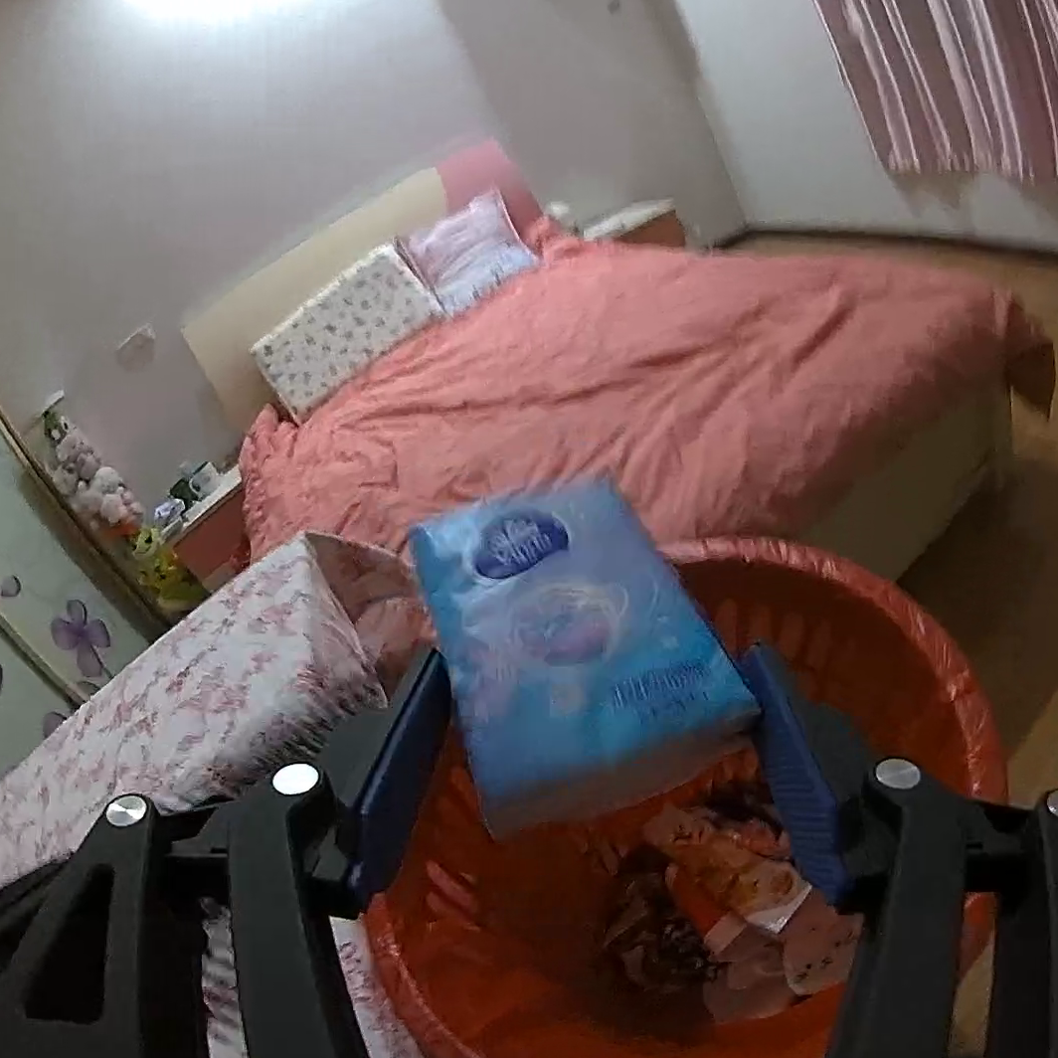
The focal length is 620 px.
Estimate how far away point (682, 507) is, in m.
0.731
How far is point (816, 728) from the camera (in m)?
0.086
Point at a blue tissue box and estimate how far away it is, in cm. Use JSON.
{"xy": [597, 689], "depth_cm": 9.8}
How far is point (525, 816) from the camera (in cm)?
9.4
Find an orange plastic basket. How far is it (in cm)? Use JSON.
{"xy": [480, 932], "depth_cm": 23.4}
